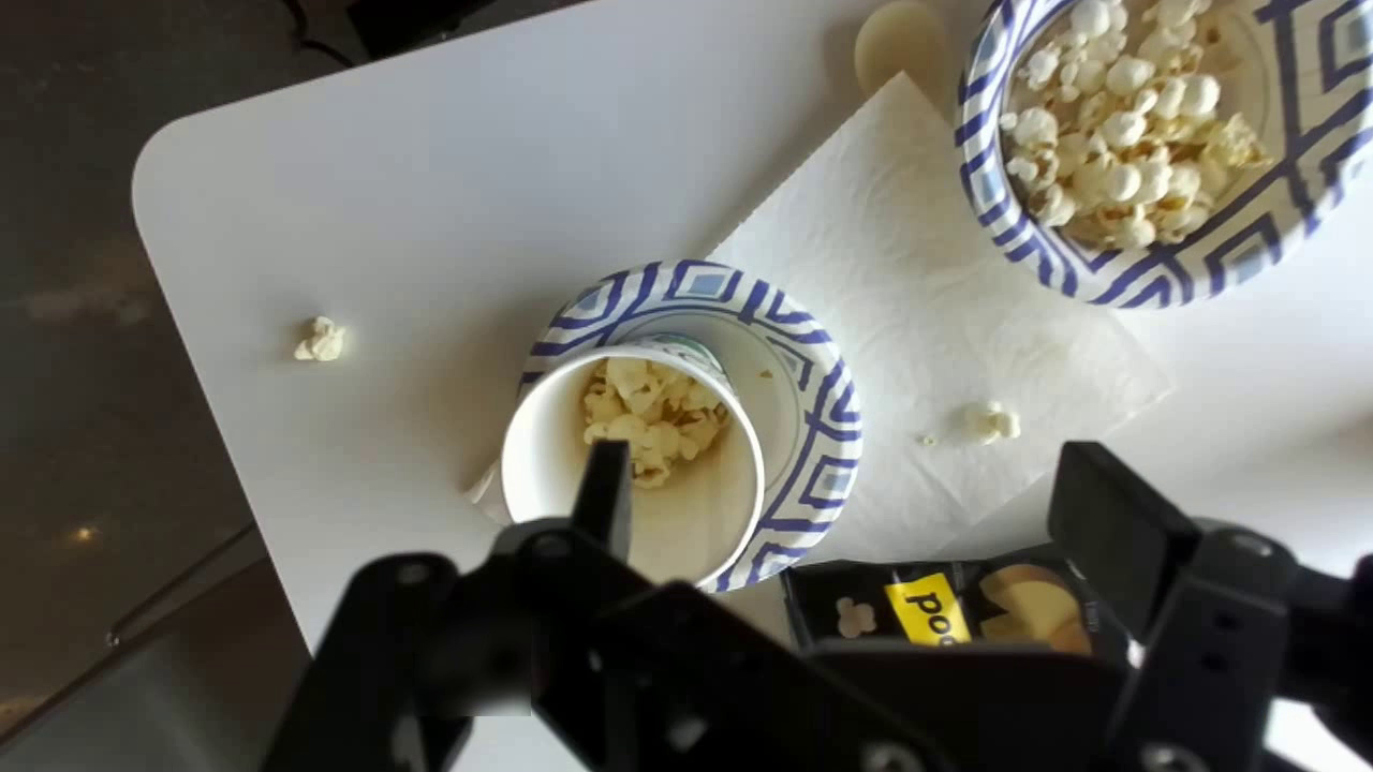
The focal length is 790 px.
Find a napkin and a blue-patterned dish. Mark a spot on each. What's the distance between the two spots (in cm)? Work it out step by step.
Napkin: pixel (956, 336), depth ≈ 35.5 cm
Blue-patterned dish: pixel (693, 298), depth ≈ 33.1 cm
Difference in the image plane ≈ 12.0 cm
Depth difference = 35.5 - 33.1 = 2.4 cm
Total distance = √(difference in the image plane² + depth difference²) = √(12.0² + 2.4²) = 12.2 cm
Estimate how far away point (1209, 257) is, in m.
0.32
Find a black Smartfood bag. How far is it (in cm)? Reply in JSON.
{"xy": [1013, 598], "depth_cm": 35.3}
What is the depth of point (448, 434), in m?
0.39
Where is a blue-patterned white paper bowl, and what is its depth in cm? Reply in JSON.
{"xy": [1299, 41], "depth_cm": 29.1}
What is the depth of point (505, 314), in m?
0.37
